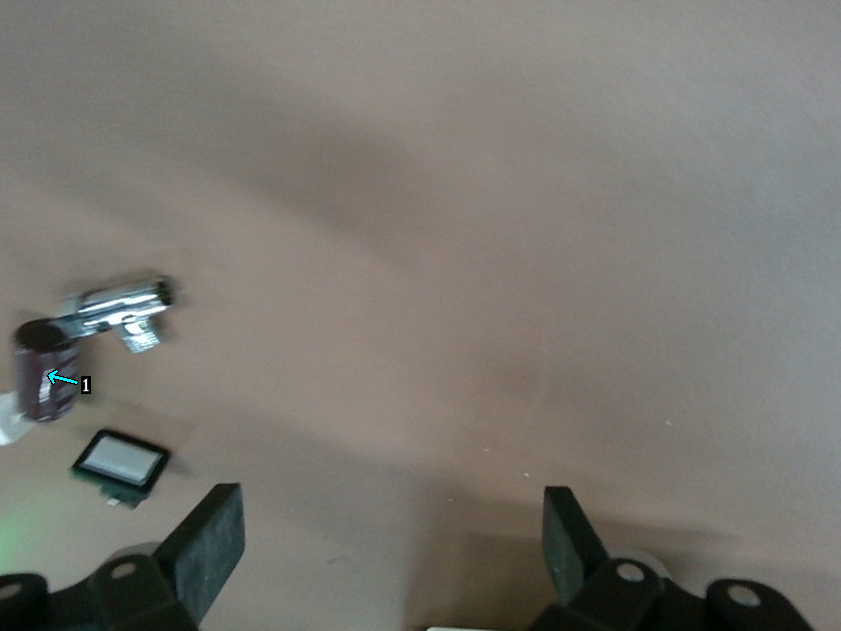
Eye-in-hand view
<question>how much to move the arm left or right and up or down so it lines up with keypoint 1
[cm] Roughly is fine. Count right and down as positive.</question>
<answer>[-21, -2]</answer>
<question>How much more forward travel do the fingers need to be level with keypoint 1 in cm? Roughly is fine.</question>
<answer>13</answer>
